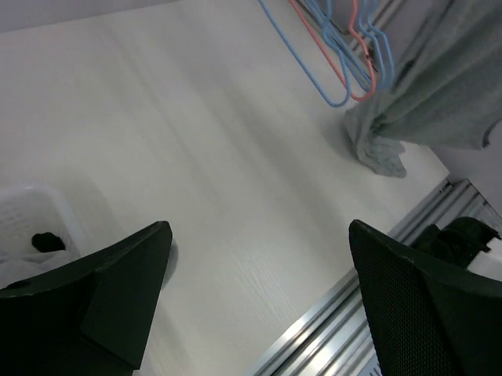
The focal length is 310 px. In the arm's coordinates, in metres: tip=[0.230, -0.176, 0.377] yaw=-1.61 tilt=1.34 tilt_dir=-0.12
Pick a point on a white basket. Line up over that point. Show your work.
White basket: at (34, 209)
Going straight down, the gripper lands at: (181, 303)
Error right in the image ≈ -0.199 m
Error up in the image ≈ 0.094 m
Image right, in the arm's axes = (cos(yaw), sin(yaw)) = (cos(-1.61), sin(-1.61)) = (-0.039, -0.999)
Image up, in the arm's axes = (-sin(yaw), cos(yaw)) = (0.999, -0.039)
Move = error right × image right + error up × image up = -0.199 × (-0.039, -0.999) + 0.094 × (0.999, -0.039) = (0.102, 0.195) m
Goal = tip + move = (0.230, -0.176) + (0.102, 0.195) = (0.332, 0.019) m
Distance to move = √(0.102² + 0.195²) = 0.220 m
Lined up before the move (within 0.02 m)? 0.220 ≥ 0.02, so no
